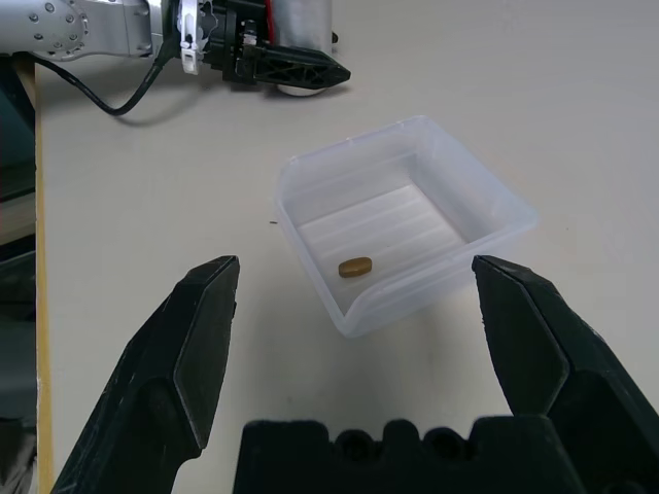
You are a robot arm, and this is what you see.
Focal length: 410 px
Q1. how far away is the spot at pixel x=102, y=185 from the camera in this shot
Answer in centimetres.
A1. About 27.0 centimetres

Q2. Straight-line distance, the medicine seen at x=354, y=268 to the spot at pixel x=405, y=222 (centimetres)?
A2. About 4.7 centimetres

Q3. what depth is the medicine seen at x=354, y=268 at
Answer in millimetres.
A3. About 212 millimetres

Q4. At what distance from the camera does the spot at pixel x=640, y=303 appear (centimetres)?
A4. About 19.6 centimetres

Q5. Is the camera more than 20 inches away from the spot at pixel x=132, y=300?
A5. No

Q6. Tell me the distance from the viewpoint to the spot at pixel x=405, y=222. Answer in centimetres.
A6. About 23.6 centimetres

